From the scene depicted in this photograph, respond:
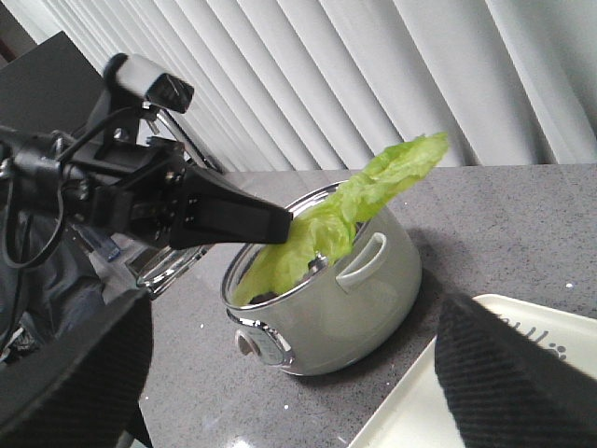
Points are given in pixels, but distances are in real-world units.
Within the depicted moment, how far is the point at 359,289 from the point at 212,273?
2.135 feet

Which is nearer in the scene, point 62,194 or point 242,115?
point 62,194

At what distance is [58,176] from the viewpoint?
302 millimetres

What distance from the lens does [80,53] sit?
2.050m

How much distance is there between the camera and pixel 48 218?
0.323 meters

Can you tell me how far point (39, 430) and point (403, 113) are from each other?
77.5 centimetres

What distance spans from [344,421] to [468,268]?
0.238 meters

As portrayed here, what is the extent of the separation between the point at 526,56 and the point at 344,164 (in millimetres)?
537

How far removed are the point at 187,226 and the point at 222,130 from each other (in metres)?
1.182

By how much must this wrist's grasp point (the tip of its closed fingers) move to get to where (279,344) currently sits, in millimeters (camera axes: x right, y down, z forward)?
(-21, 120, 401)

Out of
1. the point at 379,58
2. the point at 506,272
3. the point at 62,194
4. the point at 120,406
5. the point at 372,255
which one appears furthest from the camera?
the point at 379,58

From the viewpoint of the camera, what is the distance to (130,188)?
29.2 centimetres

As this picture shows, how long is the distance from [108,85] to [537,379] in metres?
0.305

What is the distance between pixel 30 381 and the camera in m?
0.074

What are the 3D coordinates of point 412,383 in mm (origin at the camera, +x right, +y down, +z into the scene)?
(117, 175, 475)

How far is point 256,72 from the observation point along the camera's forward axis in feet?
3.379

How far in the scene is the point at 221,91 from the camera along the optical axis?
124.3 cm

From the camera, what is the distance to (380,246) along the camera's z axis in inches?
19.42

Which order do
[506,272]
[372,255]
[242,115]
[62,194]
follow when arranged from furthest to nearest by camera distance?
[242,115]
[506,272]
[372,255]
[62,194]

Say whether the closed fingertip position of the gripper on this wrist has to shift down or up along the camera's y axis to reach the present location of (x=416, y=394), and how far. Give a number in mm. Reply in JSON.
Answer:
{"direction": "down", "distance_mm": 151}

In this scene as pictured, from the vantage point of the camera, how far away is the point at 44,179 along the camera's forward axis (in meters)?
0.305

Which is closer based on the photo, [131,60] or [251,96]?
[131,60]

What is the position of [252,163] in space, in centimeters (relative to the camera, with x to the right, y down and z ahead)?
(-14.4, -14.9, 146.7)

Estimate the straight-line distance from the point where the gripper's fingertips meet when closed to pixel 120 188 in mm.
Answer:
208

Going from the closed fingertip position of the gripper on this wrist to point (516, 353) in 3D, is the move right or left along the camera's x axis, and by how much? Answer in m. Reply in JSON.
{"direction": "right", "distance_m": 0.041}

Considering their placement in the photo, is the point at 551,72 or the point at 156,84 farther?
the point at 551,72

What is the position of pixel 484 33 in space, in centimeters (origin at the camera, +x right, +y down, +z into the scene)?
(24.0, -22.9, 60.0)
